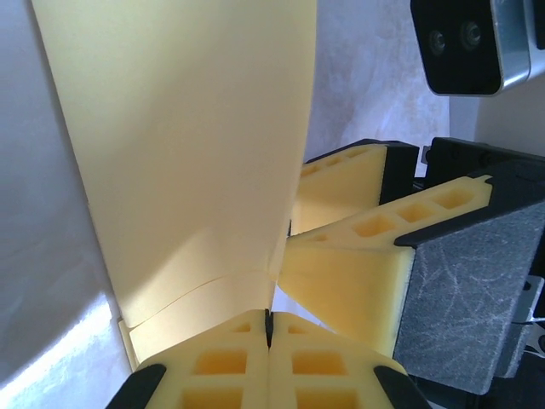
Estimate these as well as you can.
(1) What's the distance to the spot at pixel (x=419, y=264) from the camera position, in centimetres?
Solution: 8.0 centimetres from the camera.
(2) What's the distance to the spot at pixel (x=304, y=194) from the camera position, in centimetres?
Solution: 14.5 centimetres from the camera.
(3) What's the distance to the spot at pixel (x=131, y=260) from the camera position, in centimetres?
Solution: 10.3 centimetres from the camera.
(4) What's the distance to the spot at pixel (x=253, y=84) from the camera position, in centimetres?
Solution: 13.6 centimetres from the camera.
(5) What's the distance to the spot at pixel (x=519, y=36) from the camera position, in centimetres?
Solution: 10.1 centimetres from the camera.
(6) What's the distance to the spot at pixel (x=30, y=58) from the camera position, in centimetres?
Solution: 7.9 centimetres from the camera.
